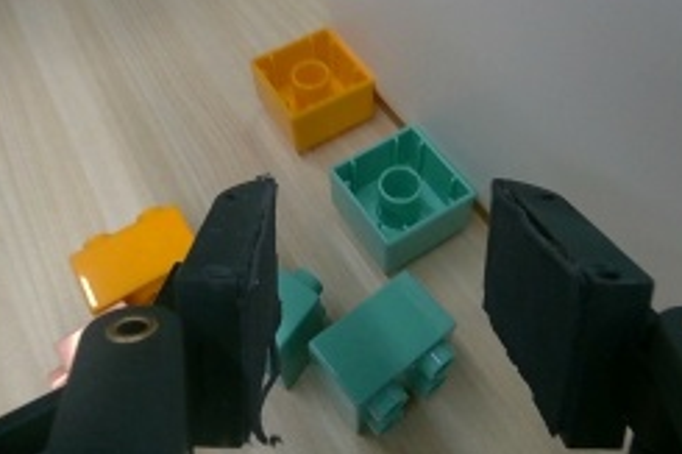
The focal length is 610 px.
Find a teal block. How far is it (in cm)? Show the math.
Position in the image: (402, 196)
Opposite edges: (372, 148), (436, 246)
Size in the image = √((436 - 372)² + (246 - 148)²) = 117 px
Real size ≈ 3.6 cm
Depth = focal length × real size / size in the image = 610 × 3.6 / 117 = 18.8 cm
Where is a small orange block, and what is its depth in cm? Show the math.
Position in the image: (315, 82)
Opposite edges: (295, 44), (339, 131)
Size in the image = √((339 - 295)² + (131 - 44)²) = 97 px
Real size ≈ 3.5 cm
Depth = focal length × real size / size in the image = 610 × 3.5 / 97 = 22.0 cm
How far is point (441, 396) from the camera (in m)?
0.166
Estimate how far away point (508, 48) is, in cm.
13.3
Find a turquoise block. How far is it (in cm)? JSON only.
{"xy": [299, 288], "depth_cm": 15.2}
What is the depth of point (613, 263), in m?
0.073
